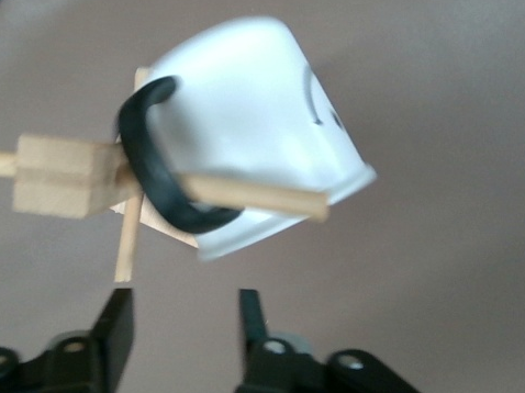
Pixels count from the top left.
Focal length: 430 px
What is the two-direction offset between the gripper axis and the cup at (x=256, y=134), in inches? Roughly is fine. (Use "can't see it" if it's out of view.)
=> Translate 1 in to the right and 3 in up.
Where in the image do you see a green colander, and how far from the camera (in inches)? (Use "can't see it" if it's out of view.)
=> can't see it
